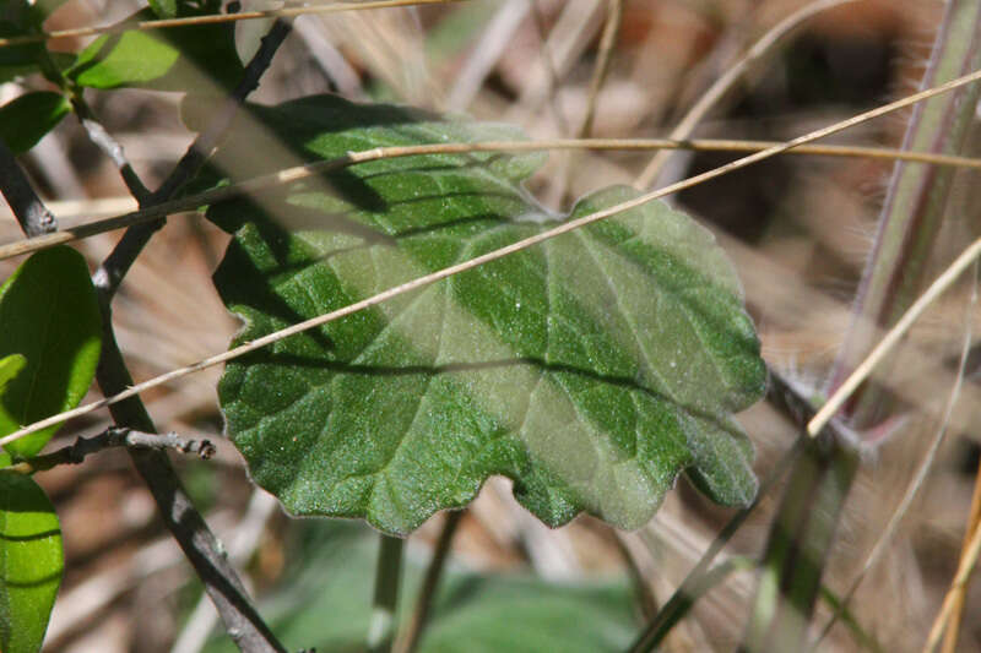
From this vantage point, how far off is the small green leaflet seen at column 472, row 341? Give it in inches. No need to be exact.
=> 7in
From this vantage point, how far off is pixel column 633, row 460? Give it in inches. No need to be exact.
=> 7in
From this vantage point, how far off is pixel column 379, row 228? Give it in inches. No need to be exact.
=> 7in
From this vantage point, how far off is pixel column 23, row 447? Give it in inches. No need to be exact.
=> 6in
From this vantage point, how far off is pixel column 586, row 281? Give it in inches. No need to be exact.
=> 7in
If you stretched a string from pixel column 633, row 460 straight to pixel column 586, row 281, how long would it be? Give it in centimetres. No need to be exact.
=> 2cm
